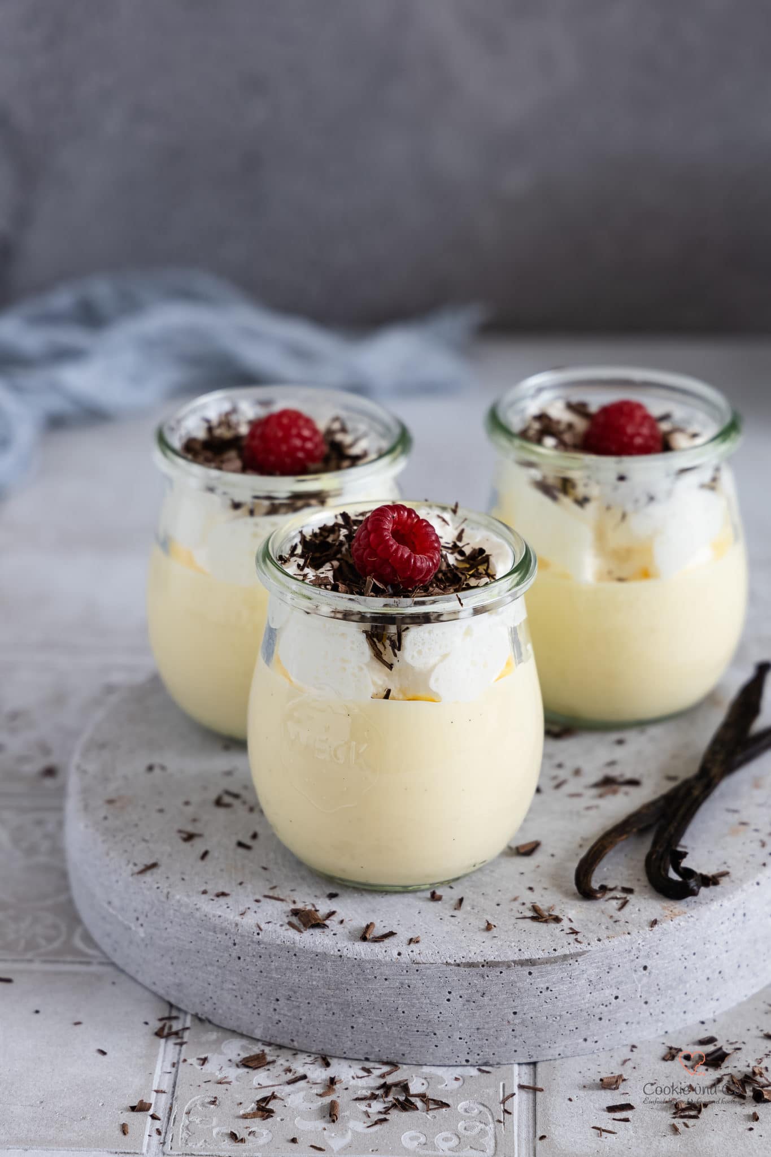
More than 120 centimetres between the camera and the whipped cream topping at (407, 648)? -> No.
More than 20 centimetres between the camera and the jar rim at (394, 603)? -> Yes.
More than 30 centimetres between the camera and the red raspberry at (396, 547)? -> Yes.
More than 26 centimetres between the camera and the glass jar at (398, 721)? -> Yes.
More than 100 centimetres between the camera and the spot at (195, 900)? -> No.
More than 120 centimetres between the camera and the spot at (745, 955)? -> No.
